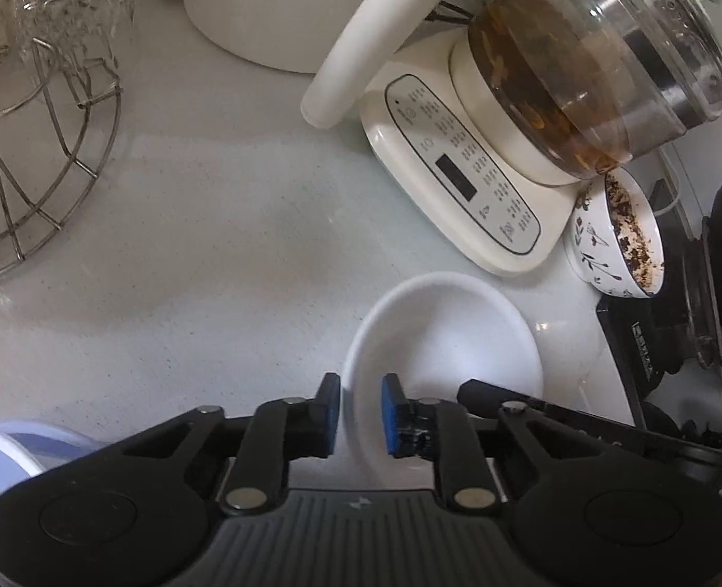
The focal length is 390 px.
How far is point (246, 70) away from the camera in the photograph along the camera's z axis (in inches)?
8.22

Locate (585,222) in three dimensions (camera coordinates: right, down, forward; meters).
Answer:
(0.181, -0.057, 0.272)

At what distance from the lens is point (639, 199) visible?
30.3 cm

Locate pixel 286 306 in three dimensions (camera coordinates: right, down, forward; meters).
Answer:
(-0.038, 0.007, 0.195)

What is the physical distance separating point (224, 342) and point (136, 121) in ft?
0.43

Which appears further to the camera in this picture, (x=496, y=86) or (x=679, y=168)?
(x=679, y=168)

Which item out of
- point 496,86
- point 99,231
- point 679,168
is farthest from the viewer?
point 679,168

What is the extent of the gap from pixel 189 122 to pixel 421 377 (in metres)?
0.19

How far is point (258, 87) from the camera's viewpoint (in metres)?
0.21

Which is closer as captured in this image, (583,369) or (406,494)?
(406,494)

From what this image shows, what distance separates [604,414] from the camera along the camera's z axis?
12.12 inches

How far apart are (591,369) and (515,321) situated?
0.18m

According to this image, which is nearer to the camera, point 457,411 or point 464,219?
point 457,411

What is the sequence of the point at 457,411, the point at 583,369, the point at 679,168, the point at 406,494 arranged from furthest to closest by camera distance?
the point at 679,168 → the point at 583,369 → the point at 457,411 → the point at 406,494

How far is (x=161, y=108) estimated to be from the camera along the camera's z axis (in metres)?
0.18

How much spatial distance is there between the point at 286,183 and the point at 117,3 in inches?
5.37

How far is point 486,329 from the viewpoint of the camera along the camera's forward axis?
0.649 feet

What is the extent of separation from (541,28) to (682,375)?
0.59 meters

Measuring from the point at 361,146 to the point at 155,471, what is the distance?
218mm

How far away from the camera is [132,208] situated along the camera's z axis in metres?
0.17

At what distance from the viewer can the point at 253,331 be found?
0.607 feet

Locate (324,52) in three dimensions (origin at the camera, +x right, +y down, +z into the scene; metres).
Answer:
(-0.022, -0.144, 0.199)

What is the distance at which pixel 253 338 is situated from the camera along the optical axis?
0.605 ft
